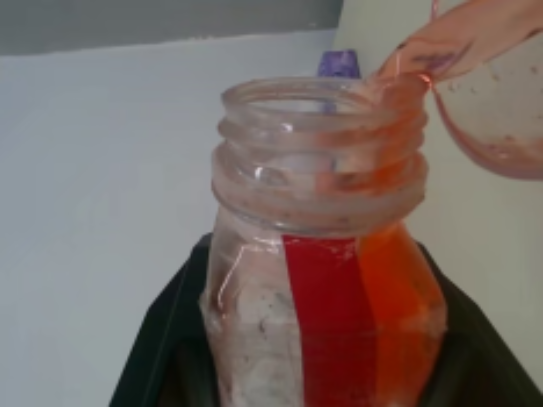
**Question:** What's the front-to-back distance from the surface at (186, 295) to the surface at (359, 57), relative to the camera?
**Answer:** 536 mm.

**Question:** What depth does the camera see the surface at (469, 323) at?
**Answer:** 68 mm.

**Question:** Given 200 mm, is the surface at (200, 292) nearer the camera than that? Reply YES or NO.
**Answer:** YES.

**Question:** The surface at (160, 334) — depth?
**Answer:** 62 mm.

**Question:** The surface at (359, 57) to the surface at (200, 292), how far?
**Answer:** 631 mm.

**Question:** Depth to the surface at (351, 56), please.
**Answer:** 603 mm.

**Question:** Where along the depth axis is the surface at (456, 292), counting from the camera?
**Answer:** 75 mm.

